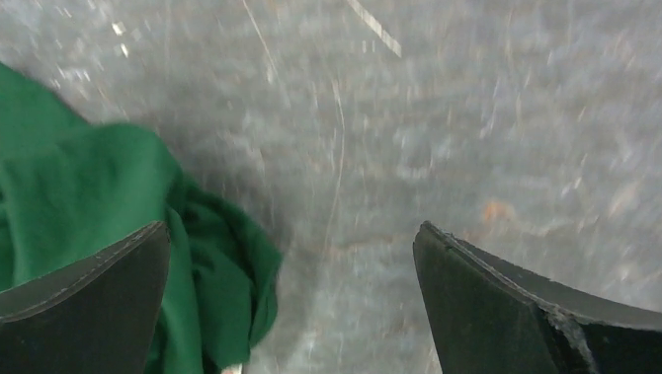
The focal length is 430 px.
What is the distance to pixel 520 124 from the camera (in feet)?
0.98

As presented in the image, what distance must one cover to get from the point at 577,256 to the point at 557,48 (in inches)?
5.58

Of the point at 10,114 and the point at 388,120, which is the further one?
the point at 10,114

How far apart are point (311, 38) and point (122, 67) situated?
0.17 meters

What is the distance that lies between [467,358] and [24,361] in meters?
0.09

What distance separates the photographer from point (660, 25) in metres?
0.30

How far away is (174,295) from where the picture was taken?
206 mm

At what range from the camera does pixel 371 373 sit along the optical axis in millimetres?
278

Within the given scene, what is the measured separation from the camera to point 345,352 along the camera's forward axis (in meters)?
0.28

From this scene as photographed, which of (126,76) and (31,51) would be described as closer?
(126,76)

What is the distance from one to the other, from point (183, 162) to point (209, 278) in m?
0.13

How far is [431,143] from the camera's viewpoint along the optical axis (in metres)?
0.30

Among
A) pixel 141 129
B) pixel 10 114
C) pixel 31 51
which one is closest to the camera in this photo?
pixel 141 129

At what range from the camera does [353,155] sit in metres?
0.31

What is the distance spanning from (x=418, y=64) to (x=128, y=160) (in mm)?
213

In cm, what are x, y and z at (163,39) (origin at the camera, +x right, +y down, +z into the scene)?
(-14.7, -12.9, 36.1)

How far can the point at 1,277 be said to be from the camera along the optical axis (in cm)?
24.2

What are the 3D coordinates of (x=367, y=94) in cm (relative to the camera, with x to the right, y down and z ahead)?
(2.6, -6.9, 32.0)

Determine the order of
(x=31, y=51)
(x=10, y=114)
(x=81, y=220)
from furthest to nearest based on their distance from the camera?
(x=31, y=51) → (x=10, y=114) → (x=81, y=220)

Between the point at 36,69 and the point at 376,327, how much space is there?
38.1 centimetres

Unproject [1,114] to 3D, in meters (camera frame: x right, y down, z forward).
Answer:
(-0.298, -0.065, 0.359)

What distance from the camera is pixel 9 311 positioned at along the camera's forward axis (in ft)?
0.23

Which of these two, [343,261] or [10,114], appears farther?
[10,114]
